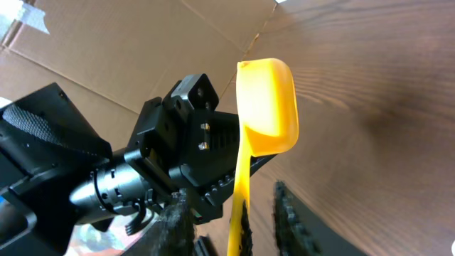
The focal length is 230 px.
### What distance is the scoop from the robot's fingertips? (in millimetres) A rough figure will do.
66

